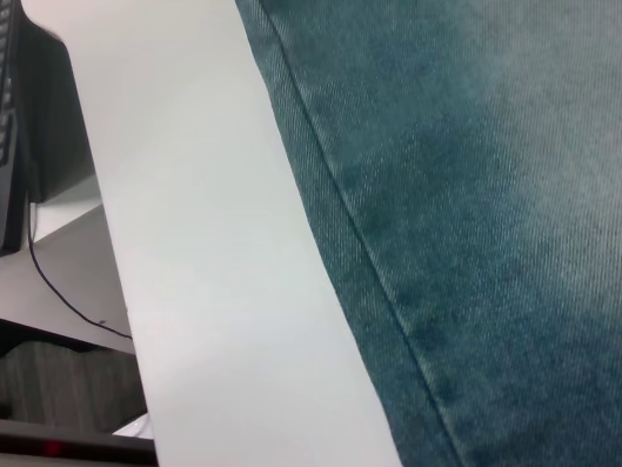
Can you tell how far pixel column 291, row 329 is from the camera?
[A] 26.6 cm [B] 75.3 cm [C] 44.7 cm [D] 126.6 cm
[A]
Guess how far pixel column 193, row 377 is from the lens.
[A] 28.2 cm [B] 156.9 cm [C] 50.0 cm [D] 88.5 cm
[A]
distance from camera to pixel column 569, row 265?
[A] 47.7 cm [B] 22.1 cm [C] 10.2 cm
[B]
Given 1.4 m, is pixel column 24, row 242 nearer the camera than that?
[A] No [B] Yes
[B]
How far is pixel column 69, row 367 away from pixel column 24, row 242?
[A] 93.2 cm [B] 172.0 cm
[A]
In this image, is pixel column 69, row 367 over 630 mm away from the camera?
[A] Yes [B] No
[A]
